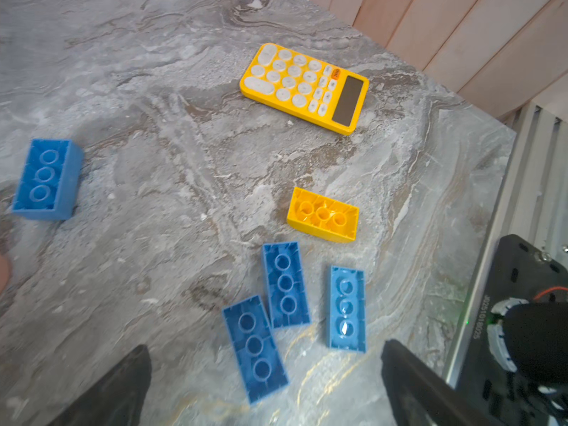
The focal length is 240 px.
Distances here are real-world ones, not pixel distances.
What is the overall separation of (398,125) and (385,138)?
0.099 feet

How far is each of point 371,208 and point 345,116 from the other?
10.1cm

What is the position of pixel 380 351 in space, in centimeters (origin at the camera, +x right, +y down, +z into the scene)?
(8.4, 11.4, 21.3)

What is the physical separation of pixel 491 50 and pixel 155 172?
46.8cm

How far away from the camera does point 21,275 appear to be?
0.17 m

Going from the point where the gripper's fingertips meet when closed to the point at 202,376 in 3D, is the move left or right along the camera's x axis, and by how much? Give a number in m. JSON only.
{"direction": "left", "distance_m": 0.056}

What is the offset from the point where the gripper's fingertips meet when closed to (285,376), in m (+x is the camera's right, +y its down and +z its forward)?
(0.009, 0.057, 0.078)

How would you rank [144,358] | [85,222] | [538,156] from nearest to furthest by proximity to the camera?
[144,358] < [85,222] < [538,156]

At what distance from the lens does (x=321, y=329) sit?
0.683ft

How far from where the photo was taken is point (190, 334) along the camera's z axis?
186 millimetres

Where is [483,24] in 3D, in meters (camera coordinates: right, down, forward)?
(0.266, -0.236, 0.349)

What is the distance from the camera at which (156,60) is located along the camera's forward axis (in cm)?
27.5

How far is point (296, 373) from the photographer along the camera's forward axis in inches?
7.58

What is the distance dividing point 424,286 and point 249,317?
175mm

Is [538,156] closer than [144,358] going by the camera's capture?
No

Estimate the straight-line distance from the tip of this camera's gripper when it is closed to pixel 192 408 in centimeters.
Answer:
12.9

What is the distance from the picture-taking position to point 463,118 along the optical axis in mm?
338

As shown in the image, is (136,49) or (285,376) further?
(136,49)

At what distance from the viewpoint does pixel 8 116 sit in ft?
0.71

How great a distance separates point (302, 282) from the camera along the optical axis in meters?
0.20

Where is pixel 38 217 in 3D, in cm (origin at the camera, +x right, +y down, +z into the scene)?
(-20.2, 0.3, 18.1)

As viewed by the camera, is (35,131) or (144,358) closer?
(144,358)

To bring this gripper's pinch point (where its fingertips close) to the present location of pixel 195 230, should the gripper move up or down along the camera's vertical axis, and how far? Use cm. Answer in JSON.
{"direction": "up", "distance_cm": 3.8}

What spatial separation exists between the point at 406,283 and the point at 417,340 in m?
0.05

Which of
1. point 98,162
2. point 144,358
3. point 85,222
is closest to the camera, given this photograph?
point 144,358

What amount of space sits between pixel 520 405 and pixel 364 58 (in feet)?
1.26

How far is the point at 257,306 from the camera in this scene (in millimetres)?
184
